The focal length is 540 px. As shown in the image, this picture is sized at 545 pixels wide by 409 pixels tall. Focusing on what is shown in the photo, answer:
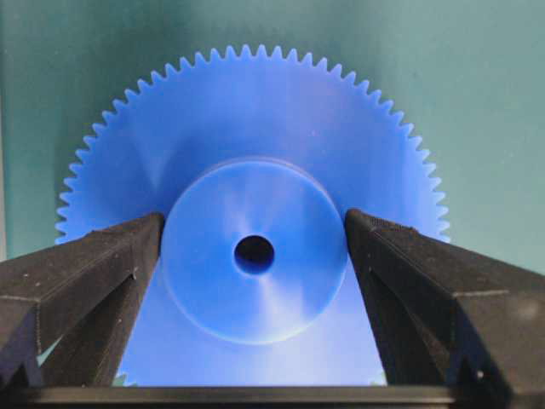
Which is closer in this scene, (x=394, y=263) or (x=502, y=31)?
(x=394, y=263)

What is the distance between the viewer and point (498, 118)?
0.174 m

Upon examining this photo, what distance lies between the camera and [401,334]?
5.11 inches

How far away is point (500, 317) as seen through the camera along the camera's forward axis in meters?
0.090

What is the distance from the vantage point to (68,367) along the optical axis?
124 millimetres

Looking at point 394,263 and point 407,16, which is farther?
point 407,16

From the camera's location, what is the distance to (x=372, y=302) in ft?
0.460

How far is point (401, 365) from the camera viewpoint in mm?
125

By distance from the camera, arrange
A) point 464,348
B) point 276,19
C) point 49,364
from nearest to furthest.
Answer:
point 464,348 < point 49,364 < point 276,19

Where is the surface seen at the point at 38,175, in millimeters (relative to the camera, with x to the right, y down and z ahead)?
(-69, -8, 167)

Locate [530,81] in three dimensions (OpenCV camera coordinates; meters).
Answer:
(0.086, -0.038, 0.172)

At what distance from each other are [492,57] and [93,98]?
12.5cm

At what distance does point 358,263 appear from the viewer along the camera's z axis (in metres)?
0.150

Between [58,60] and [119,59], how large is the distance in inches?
0.71

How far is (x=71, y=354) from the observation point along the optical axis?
0.127m

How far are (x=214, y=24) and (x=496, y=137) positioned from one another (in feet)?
0.319

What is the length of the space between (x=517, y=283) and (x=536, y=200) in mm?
92

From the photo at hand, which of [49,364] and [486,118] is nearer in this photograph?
[49,364]

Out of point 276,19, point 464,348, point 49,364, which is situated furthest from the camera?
point 276,19

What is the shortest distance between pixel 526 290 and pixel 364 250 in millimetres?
50

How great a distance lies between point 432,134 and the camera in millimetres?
175

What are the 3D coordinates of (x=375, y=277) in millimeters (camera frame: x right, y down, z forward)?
(29, 19, 138)
